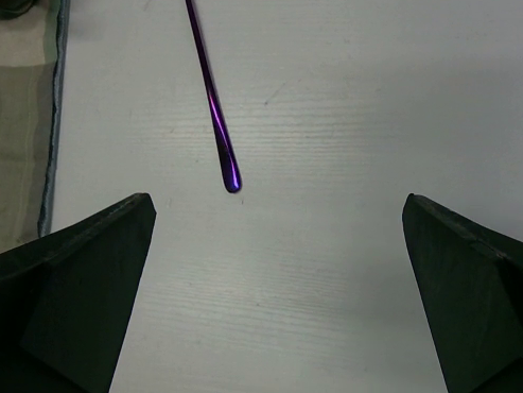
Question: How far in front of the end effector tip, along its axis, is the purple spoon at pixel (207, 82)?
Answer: ~140 millimetres.

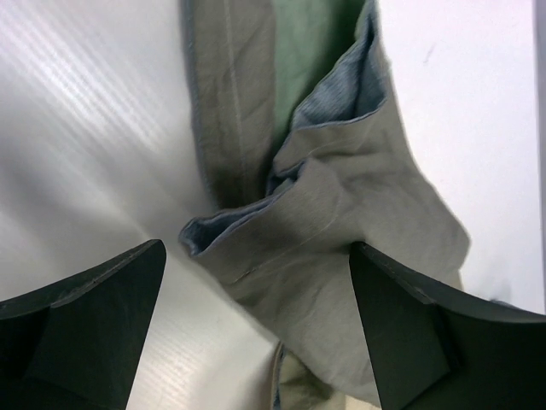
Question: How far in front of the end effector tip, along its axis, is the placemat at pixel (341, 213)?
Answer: ~12 millimetres.

